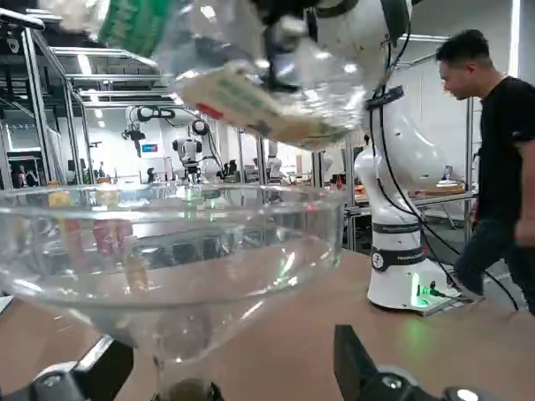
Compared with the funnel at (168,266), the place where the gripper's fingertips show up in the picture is lower.
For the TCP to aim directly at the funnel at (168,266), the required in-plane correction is 1 inch to the left and 2 inches up.
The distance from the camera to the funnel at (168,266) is 4 inches.
